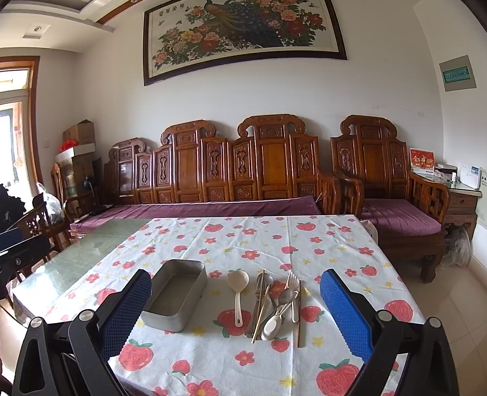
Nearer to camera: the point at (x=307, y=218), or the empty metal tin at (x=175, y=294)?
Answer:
empty metal tin at (x=175, y=294)
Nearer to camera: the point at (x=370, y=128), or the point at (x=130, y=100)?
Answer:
point at (x=370, y=128)
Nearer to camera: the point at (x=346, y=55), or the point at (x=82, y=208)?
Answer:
point at (x=346, y=55)
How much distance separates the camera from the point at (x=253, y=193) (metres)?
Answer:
1.57
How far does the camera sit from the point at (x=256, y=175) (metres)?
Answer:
1.56
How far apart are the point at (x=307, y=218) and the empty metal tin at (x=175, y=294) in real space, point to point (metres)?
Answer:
0.63
